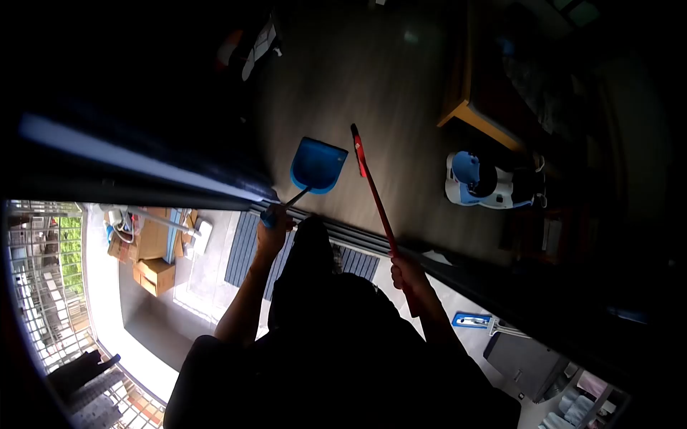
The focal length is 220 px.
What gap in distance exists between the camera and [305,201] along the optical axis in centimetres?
135.0

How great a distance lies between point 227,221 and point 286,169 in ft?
1.828

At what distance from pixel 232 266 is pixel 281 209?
46.38 inches

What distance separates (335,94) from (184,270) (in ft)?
6.096

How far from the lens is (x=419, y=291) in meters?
0.452

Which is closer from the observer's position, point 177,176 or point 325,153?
point 177,176

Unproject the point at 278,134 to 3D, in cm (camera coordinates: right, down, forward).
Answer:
(-44.9, -55.0, 134.7)

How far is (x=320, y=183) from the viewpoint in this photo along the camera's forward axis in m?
1.063

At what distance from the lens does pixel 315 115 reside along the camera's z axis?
1.416m

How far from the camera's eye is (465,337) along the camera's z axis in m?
1.531

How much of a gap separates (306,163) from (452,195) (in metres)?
0.914

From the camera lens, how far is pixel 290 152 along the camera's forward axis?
1.396 metres

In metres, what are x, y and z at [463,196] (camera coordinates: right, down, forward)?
(0.749, -0.133, 1.264)

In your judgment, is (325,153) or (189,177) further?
(325,153)

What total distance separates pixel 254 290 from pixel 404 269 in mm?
336

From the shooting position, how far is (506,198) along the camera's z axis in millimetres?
1329

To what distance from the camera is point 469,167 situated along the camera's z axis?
3.713ft

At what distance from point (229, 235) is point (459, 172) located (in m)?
1.558

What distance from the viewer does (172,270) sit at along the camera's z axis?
1.349 metres

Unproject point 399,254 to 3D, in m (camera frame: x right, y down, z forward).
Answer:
(0.132, 0.090, 0.526)
